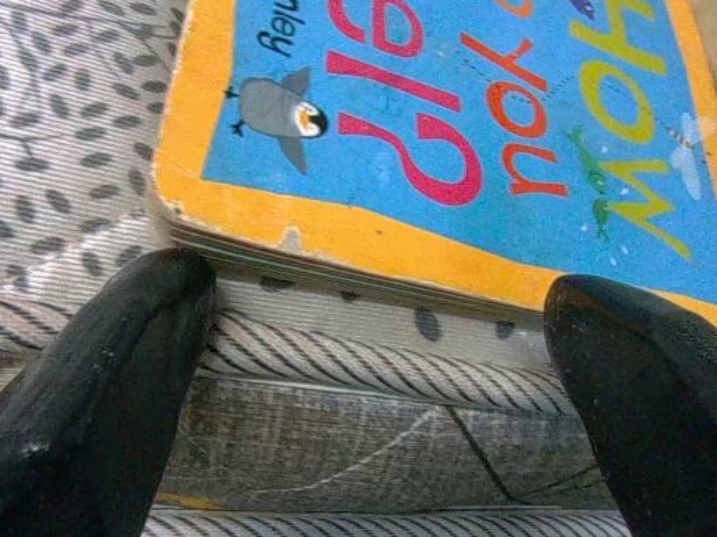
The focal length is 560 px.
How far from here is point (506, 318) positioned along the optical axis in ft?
0.394

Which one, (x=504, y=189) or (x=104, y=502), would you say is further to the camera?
(x=504, y=189)

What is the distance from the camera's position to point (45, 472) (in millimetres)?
54

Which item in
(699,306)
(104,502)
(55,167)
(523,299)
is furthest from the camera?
(699,306)

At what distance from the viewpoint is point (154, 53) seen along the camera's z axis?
11.1 centimetres

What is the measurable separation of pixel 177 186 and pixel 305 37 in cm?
4.6

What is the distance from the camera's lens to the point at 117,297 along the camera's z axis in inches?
2.86

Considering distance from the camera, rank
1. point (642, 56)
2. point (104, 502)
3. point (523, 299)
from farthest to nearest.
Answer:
point (642, 56) → point (523, 299) → point (104, 502)

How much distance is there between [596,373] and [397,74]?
0.247ft

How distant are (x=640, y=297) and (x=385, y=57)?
0.074 meters

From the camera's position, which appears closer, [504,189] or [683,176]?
[504,189]

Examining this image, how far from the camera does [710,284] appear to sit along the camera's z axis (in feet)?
0.477

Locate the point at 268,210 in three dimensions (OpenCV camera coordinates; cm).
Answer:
(-1.6, -1.0, 9.7)

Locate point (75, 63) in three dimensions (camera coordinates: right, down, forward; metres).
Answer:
(-0.055, -0.040, 0.105)

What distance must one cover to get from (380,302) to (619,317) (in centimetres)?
4.5

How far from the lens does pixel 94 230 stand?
96 millimetres

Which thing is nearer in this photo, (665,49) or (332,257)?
(332,257)

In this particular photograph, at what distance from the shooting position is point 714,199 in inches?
6.34

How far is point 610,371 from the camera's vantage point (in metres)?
0.083

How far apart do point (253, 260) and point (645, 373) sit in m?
0.063

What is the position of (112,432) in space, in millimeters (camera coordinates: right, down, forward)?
(-29, 19, 64)

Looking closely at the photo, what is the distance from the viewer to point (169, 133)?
0.093 m

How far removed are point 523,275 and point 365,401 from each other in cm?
4.4
